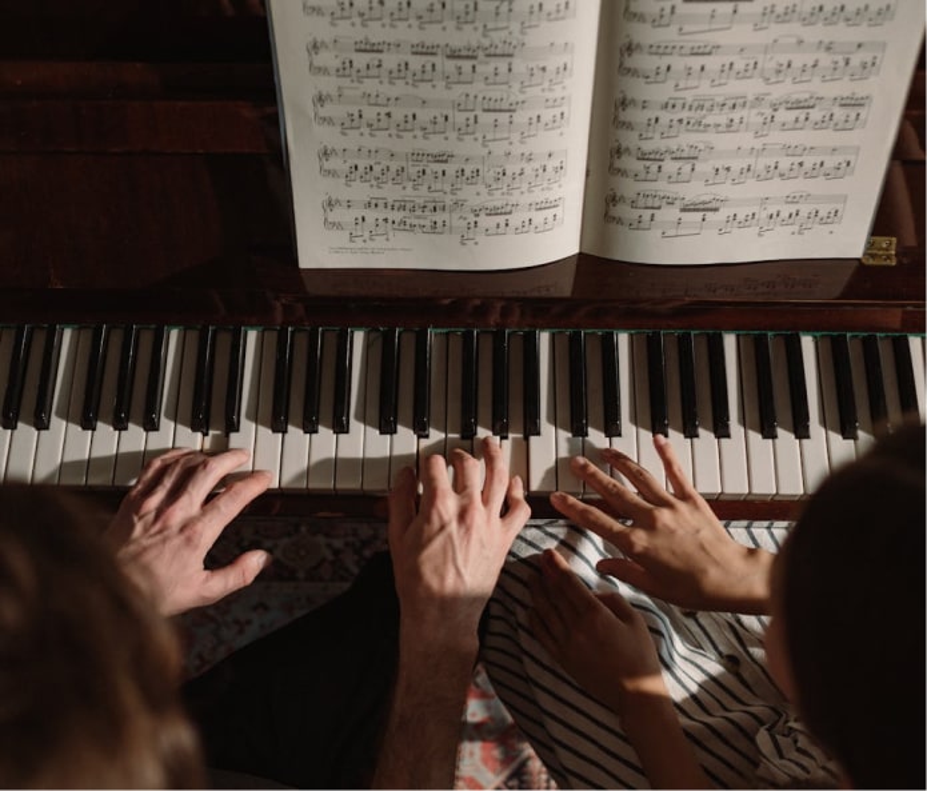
What width must the gripper clear to close on the black piano key near column 468, row 386? -> About 0.012 metres across.
In the real world, how long is the black piano key near column 468, row 386? -> It comes to about 0.091 metres.
Between the white piano key near column 752, row 427 and the black piano key near column 468, row 386, how far is it? -> Roughly 0.242 metres.
I'm curious how long the white piano key near column 752, row 427 is. -> It measures roughly 0.137 metres.
